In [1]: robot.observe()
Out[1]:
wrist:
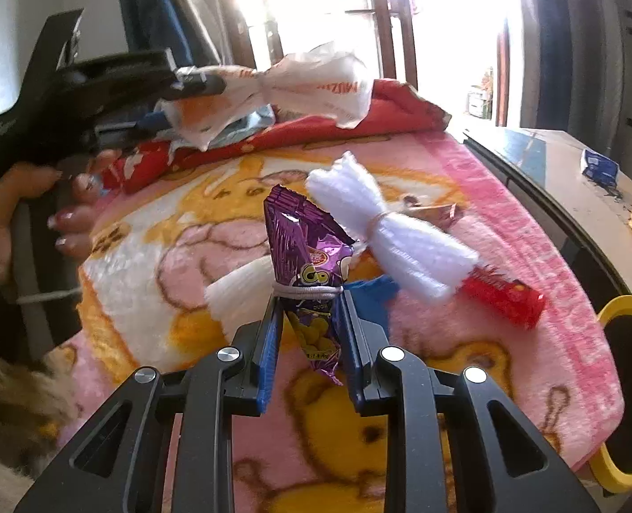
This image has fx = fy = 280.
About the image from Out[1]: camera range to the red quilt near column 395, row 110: 479 mm
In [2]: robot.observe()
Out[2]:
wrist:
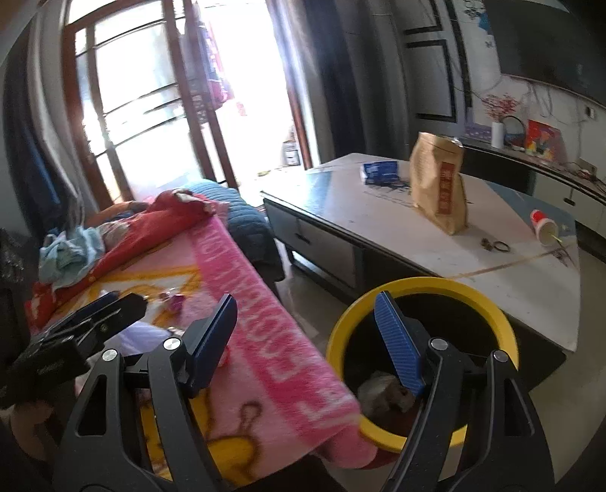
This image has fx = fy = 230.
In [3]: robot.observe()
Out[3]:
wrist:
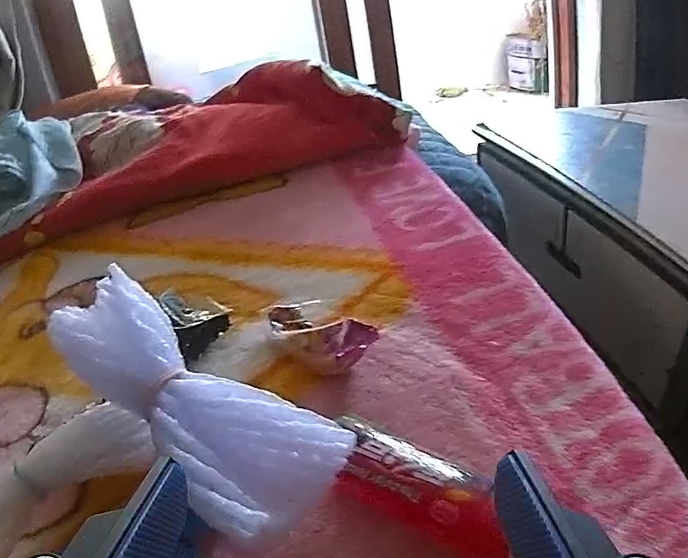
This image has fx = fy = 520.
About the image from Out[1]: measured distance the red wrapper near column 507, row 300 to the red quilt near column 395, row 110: 447 mm
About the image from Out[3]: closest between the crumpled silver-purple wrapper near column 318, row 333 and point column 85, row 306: the crumpled silver-purple wrapper near column 318, row 333
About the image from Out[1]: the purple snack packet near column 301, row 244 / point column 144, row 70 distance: 129 mm
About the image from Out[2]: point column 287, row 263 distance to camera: 1314 mm
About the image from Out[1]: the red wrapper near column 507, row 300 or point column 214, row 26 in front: the red wrapper near column 507, row 300
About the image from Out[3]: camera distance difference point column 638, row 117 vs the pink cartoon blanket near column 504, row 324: 703 mm
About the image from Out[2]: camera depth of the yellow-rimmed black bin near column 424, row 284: 339 mm
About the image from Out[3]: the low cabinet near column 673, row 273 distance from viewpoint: 567 mm
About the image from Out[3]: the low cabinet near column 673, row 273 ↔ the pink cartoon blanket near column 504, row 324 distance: 426 mm
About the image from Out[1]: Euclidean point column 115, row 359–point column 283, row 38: 1665 mm
